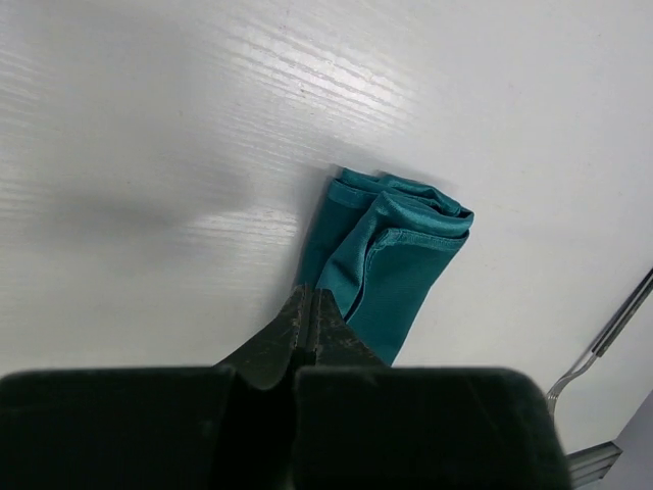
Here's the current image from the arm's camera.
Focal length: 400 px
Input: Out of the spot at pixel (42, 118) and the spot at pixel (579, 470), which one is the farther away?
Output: The spot at pixel (579, 470)
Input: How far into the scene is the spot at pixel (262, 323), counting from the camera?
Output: 8.2 in
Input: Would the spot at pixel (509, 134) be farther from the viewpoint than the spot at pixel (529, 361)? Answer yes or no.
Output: No
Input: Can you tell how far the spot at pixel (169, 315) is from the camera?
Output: 7.2 in
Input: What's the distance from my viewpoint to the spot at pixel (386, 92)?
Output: 7.1 in
